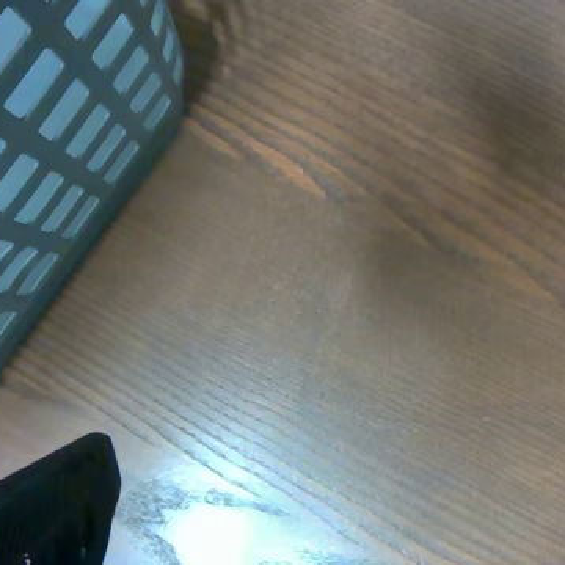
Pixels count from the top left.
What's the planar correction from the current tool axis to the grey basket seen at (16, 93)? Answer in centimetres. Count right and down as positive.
-11.9, -5.4
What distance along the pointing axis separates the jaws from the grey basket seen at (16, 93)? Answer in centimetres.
11.7
